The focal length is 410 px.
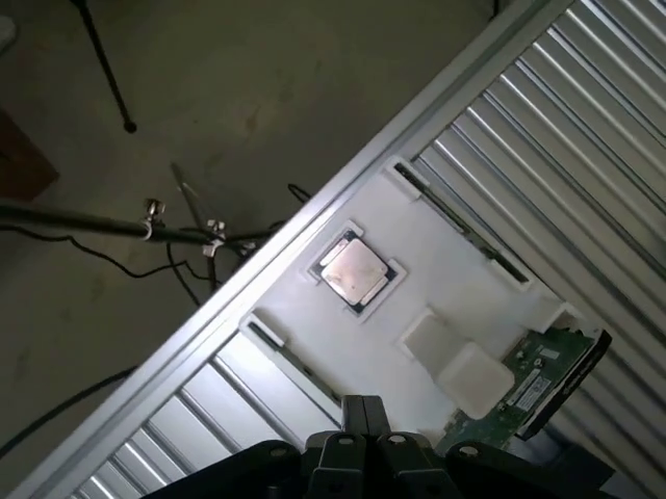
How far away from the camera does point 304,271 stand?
327 mm

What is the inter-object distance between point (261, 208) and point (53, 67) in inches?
31.83

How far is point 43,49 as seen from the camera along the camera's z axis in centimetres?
128.1

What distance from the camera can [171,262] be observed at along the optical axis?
1199 millimetres

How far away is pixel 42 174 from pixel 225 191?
54.9 centimetres

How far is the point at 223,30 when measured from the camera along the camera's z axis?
4.158 ft

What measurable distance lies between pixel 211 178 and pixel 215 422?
3.298 ft

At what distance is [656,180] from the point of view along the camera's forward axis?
0.340 metres

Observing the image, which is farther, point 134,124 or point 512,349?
point 134,124

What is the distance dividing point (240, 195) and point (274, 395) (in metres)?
0.962

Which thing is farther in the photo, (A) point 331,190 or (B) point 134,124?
(B) point 134,124

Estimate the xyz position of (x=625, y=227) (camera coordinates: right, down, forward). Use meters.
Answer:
(0.247, -0.023, 0.341)

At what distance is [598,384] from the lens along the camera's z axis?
1.113 feet

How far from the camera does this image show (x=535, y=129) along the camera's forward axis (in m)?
0.346

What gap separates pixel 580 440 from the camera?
1.106 ft

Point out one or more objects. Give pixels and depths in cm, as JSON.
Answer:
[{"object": "white tray", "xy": [437, 282], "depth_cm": 33.4}, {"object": "green board", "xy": [543, 375], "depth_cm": 27.1}, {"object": "slatted metal table", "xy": [594, 125], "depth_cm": 34.5}, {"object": "processor chip", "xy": [356, 270], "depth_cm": 32.3}]

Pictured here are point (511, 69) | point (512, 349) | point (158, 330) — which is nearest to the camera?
point (512, 349)

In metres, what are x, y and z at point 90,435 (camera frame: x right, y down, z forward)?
(-0.205, 0.153, 0.343)
